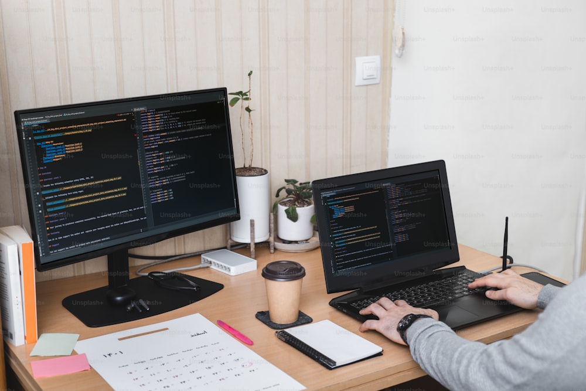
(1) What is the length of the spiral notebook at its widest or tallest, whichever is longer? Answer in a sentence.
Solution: The longest measurement of the spiral notebook is around 0.22 m.
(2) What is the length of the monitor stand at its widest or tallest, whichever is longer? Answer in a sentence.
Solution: The longest measurement of the monitor stand is around 0.36 m.
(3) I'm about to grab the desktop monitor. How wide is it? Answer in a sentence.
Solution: For the desktop monitor, the width is 0.55 m.
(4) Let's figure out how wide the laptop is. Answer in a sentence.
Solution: Width-wise, the laptop comes in at 0.39 m.
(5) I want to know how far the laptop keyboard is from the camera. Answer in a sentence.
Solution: The camera sees the laptop keyboard at a depth of 2.17 m.
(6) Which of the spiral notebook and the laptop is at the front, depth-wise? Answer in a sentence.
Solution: Measured from the camera, the closer of the spiral notebook and the laptop is the spiral notebook.
